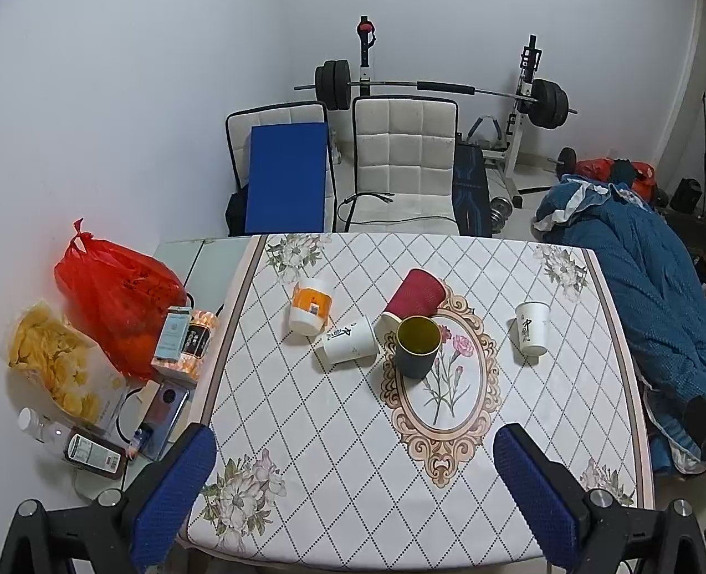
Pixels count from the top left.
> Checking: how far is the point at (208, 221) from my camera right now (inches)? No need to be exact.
45 inches
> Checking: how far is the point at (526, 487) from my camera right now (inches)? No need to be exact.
3 inches
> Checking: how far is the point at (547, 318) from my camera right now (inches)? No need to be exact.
23 inches
